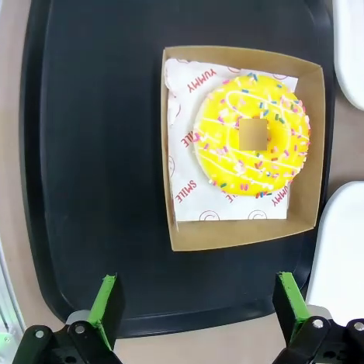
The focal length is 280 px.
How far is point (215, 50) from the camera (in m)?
0.188
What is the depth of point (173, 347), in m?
0.264
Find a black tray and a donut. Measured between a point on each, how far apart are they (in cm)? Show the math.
Black tray: pixel (93, 155), depth: about 20.0 cm
Donut: pixel (251, 143), depth: about 20.0 cm
Offset in the image plane: about 12.0 cm
Depth offset = 20.0 - 20.0 = 0.0 cm
Straight-line distance = sqrt(offset in the image plane^2 + depth offset^2) = sqrt(12.0^2 + 0.0^2) = 12.0 cm
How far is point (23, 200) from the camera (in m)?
0.181
